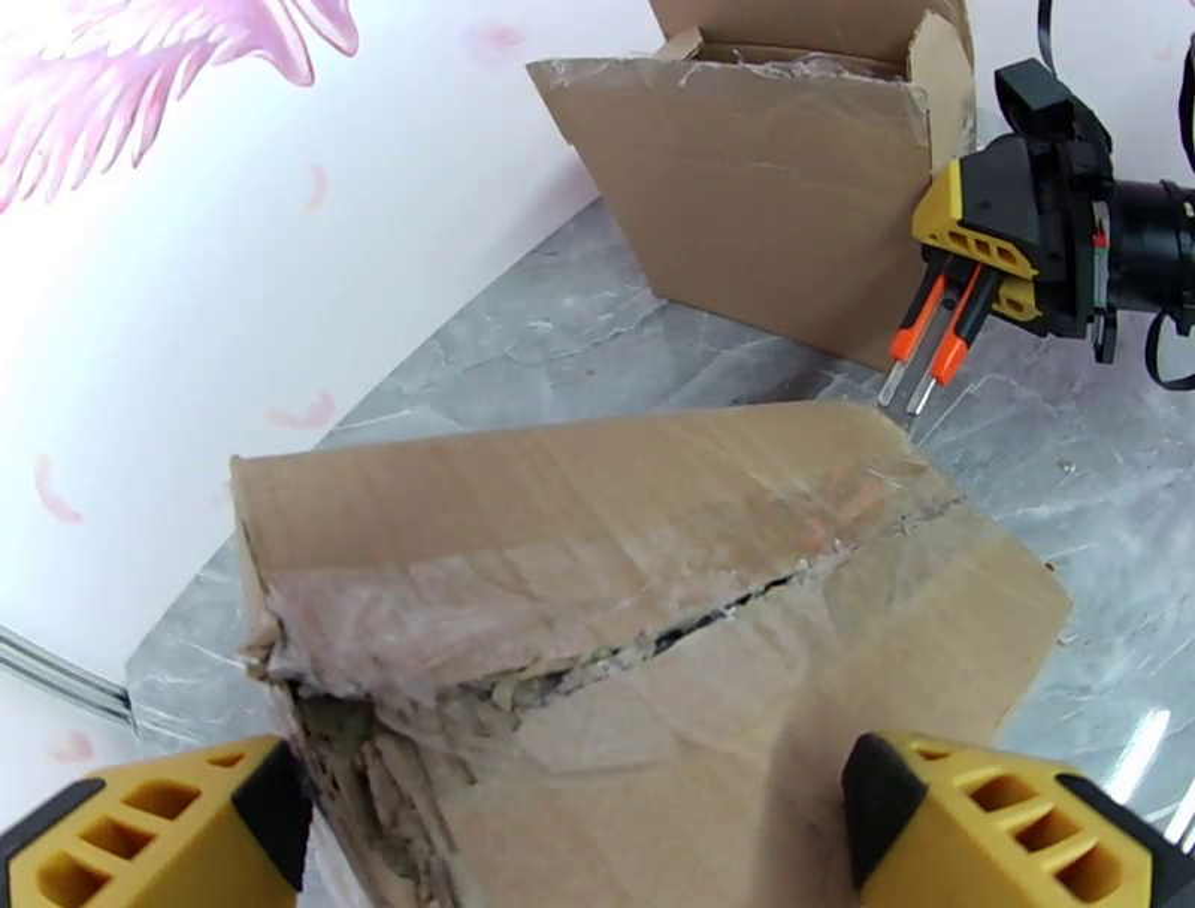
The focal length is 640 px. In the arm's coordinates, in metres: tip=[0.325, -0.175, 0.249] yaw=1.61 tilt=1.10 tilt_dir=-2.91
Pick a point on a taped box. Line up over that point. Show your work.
Taped box: pixel (761, 159)
Where the gripper would land: (748, 808)
Gap right in the picture: about 0.067 m
Gap up in the picture: about 0.274 m
Picture right, in the arm's axes = (cos(yaw), sin(yaw)) = (cos(1.61), sin(1.61)) = (-0.039, 0.999)
Picture up, in the arm's axes = (-sin(yaw), cos(yaw)) = (-0.999, -0.039)
Move = gap right * picture right + gap up * picture up = 0.067 * (-0.039, 0.999) + 0.274 * (-0.999, -0.039) = (-0.276, 0.056) m
Target = tip + move = (0.325, -0.175) + (-0.276, 0.056) = (0.049, -0.119) m
Distance to move = sqrt((-0.276)^2 + 0.056^2) = 0.282 m
Lined up before the move (within 0.02 m)? 0.282 >= 0.02, so no
